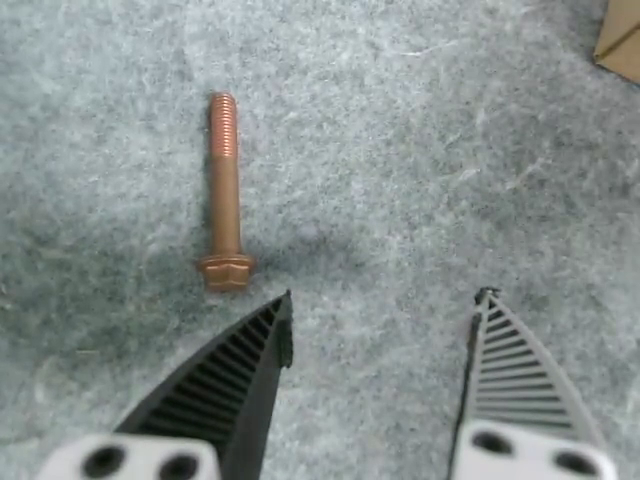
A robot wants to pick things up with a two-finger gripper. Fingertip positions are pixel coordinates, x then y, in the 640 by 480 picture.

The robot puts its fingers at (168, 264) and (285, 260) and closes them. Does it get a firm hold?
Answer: Yes

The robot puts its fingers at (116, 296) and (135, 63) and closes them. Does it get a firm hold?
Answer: No

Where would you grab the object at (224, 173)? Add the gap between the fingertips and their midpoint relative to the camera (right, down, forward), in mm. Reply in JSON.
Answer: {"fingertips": [[227, 83], [235, 311]], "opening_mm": 89, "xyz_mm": [-33, -18, 168]}

